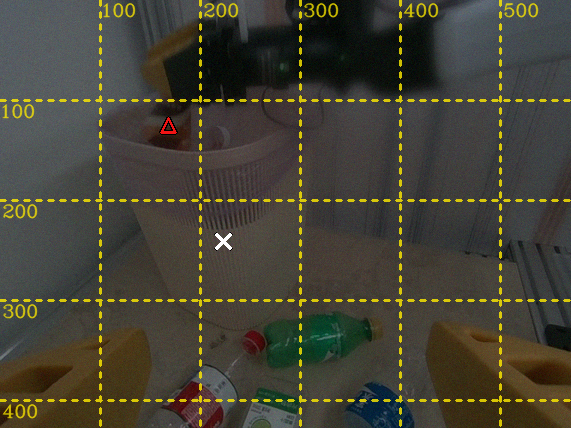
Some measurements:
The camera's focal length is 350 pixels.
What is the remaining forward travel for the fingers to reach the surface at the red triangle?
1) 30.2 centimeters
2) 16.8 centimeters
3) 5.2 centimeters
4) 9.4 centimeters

1) 30.2 centimeters

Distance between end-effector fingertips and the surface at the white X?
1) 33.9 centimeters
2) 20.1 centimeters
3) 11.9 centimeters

1) 33.9 centimeters

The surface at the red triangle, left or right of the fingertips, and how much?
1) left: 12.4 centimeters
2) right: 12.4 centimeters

1) left: 12.4 centimeters

